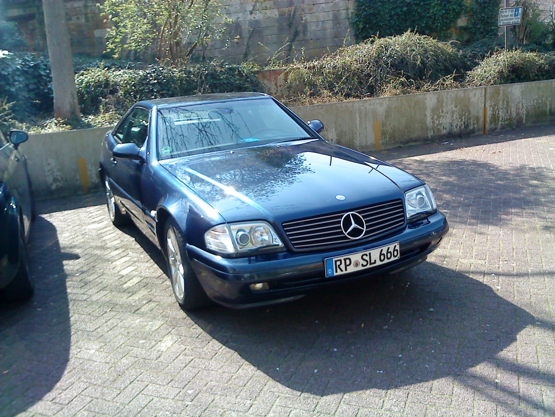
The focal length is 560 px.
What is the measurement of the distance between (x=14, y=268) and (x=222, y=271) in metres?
1.88

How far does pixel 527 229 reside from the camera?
19.1 ft

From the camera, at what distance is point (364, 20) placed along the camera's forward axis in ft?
60.3

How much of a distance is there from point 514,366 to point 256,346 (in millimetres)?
1603

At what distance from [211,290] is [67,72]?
822cm

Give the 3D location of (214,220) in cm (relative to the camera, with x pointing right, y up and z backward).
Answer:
(-41, -8, -367)

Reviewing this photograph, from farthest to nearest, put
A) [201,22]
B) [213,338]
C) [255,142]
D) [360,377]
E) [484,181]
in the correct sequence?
[201,22], [484,181], [255,142], [213,338], [360,377]

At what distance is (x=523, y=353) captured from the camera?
136 inches

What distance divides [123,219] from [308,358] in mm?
3832

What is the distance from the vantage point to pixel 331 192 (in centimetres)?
391

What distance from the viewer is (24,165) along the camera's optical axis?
7.03 metres

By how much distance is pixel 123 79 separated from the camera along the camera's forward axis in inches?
459

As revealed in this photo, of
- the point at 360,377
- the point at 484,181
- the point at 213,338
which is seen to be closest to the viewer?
the point at 360,377

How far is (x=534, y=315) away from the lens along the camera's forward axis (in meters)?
3.94

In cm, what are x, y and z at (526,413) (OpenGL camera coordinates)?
(128, -106, -288)

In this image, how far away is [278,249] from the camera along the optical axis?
3605 millimetres

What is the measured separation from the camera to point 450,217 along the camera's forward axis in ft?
20.9

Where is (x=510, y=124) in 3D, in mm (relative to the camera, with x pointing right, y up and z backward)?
(5330, 1911, -12742)

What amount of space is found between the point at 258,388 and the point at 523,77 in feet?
42.7

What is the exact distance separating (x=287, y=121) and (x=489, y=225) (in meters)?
2.47

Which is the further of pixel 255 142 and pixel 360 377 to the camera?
pixel 255 142

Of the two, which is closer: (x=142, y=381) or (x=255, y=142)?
(x=142, y=381)

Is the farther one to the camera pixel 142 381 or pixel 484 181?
pixel 484 181
